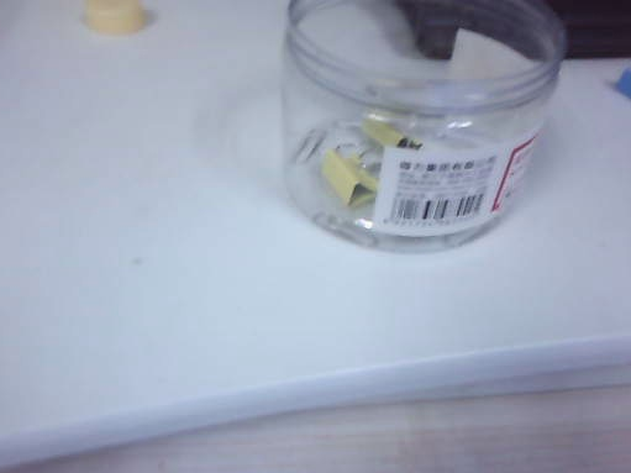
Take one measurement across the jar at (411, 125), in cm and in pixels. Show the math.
True size ≈ 9.1 cm
Edge pixels: (284, 125), (540, 125)
Size in pixels = 540 - 284 = 256 px
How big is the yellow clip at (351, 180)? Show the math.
True size ≈ 2.3 cm
Edge pixels: (327, 151), (368, 200)
Size in pixels = sqrt((368 - 327)^2 + (200 - 151)^2) = 64 px
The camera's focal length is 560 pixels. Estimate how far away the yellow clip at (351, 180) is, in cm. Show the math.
Depth = focal length * true size / size in pixels = 560 * 2.3 / 64 = 20.1 cm
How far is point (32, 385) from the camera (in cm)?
17.5
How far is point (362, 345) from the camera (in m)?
0.188
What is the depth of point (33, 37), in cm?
32.7
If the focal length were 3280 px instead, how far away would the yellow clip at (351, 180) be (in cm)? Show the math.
Depth = focal length * true size / size in pixels = 3280 * 2.3 / 64 = 117.9 cm
